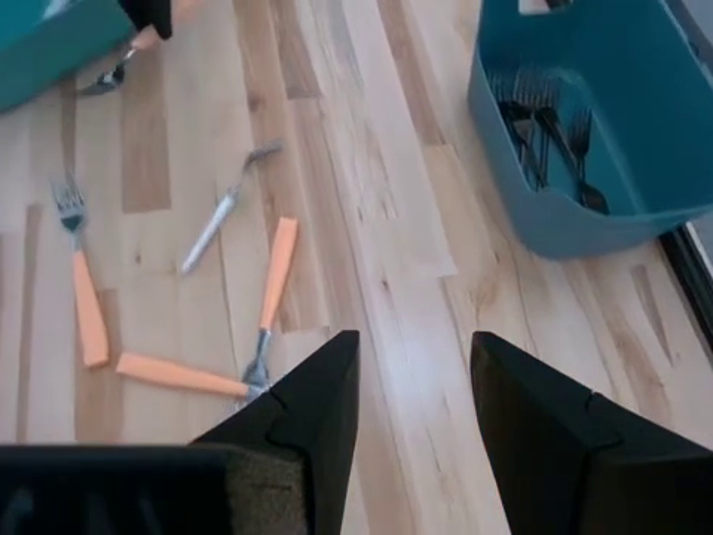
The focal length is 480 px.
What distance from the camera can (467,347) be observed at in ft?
1.452

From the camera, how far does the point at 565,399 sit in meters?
0.071

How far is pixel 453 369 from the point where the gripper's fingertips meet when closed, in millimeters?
341

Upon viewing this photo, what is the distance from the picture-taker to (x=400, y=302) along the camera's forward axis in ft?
1.495

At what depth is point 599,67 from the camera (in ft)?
1.761

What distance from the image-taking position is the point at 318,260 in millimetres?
467

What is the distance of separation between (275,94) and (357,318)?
0.274 meters

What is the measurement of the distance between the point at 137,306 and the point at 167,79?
0.264m

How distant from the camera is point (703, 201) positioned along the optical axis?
43.6 centimetres

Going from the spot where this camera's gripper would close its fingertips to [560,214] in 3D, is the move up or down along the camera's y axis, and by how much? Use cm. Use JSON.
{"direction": "up", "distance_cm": 6.3}

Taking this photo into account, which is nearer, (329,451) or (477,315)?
(329,451)

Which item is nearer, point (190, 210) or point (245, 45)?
point (190, 210)

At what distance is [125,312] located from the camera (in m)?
0.437

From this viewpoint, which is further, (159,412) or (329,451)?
(159,412)

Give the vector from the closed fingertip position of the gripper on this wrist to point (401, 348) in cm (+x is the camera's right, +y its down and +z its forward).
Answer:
(2.8, 5.5, 33.0)

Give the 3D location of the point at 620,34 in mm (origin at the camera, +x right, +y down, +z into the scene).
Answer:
(282, -249, 504)

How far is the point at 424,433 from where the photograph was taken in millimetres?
411

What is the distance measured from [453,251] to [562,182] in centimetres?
15.1

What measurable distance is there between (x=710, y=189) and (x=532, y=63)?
243 mm

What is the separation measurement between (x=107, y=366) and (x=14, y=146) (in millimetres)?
259

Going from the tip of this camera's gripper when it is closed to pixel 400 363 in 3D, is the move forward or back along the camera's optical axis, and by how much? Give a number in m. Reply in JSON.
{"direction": "forward", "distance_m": 0.324}

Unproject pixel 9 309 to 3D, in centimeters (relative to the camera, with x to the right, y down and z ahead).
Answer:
(-30.6, 3.8, 43.2)

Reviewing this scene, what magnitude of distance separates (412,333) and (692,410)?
268mm

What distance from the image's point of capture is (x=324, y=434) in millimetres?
68

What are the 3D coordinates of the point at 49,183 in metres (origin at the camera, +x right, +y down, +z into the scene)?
(-0.303, -0.083, 0.483)

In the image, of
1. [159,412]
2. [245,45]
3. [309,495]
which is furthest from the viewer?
[245,45]

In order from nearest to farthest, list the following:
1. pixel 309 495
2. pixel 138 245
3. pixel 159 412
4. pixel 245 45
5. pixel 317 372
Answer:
1. pixel 309 495
2. pixel 317 372
3. pixel 159 412
4. pixel 138 245
5. pixel 245 45
